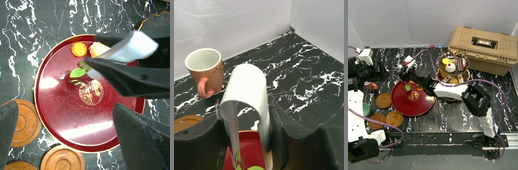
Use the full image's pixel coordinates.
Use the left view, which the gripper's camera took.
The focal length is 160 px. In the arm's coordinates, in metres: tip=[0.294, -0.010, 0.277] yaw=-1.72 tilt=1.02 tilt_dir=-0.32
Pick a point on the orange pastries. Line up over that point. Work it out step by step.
Orange pastries: at (78, 49)
Where the gripper would land: (38, 104)
Gap right in the image ≈ 0.103 m
Gap up in the image ≈ 0.144 m
Image right, in the arm's axes = (cos(yaw), sin(yaw)) = (cos(-1.72), sin(-1.72)) = (-0.149, -0.989)
Image up, in the arm's axes = (-sin(yaw), cos(yaw)) = (0.989, -0.149)
Move = gap right × image right + gap up × image up = 0.103 × (-0.149, -0.989) + 0.144 × (0.989, -0.149) = (0.127, -0.123) m
Goal = tip + move = (0.294, -0.010) + (0.127, -0.123) = (0.421, -0.133) m
Distance to move = √(0.127² + (-0.123)²) = 0.177 m
Already lined up (within 0.02 m)? 0.177 ≥ 0.02, so no
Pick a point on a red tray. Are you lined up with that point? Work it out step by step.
Red tray: at (102, 124)
Where the gripper would land: (38, 104)
Gap right in the image ≈ 0.172 m
Gap up in the image ≈ -0.053 m
Image right, in the arm's axes = (cos(yaw), sin(yaw)) = (cos(-1.72), sin(-1.72)) = (-0.149, -0.989)
Image up, in the arm's axes = (-sin(yaw), cos(yaw)) = (0.989, -0.149)
Move = gap right × image right + gap up × image up = 0.172 × (-0.149, -0.989) + (-0.053) × (0.989, -0.149) = (-0.078, -0.162) m
Goal = tip + move = (0.294, -0.010) + (-0.078, -0.162) = (0.216, -0.172) m
Distance to move = √((-0.078)² + (-0.162)²) = 0.180 m
Lined up (within 0.02 m)? 0.180 ≥ 0.02, so no
